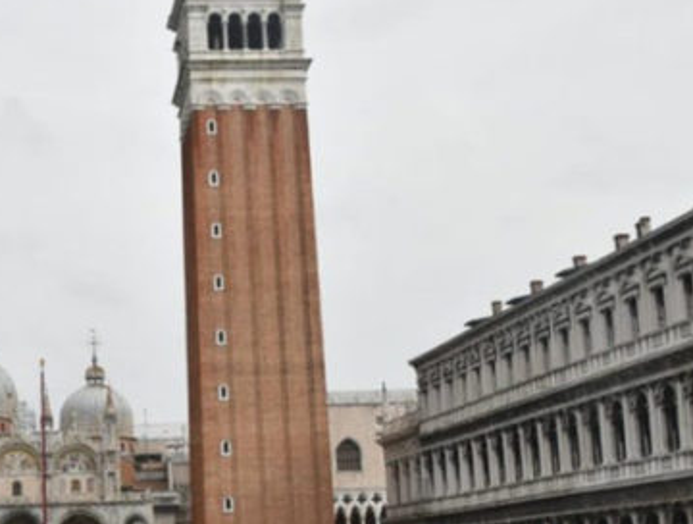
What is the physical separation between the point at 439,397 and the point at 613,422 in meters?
19.4

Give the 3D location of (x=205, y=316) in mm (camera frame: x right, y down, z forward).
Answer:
(-6483, 2512, 74367)

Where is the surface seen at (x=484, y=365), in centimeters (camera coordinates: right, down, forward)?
(533, 403, 6416)

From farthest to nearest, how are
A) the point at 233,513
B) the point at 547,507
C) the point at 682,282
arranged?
the point at 233,513 → the point at 547,507 → the point at 682,282

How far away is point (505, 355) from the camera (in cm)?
6165

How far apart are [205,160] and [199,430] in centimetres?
1264

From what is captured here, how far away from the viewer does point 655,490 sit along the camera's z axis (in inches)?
1888

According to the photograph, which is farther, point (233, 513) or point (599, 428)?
point (233, 513)

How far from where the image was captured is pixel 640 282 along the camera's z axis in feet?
162

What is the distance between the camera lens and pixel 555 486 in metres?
55.3

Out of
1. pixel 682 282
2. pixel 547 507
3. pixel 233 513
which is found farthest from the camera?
pixel 233 513

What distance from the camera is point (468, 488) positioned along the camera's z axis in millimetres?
65651

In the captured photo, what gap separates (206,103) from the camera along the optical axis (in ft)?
252

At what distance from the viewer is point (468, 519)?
65.0m

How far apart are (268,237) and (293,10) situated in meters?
11.7

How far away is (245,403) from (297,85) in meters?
15.6

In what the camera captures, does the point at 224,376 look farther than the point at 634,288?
Yes

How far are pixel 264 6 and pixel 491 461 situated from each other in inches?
1086

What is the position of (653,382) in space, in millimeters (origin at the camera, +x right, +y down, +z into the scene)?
(8877, 3511, 48275)

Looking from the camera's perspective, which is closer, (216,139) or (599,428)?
(599,428)

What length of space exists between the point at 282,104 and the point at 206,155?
173 inches

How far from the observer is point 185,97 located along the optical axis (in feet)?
261

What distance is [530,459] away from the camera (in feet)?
192
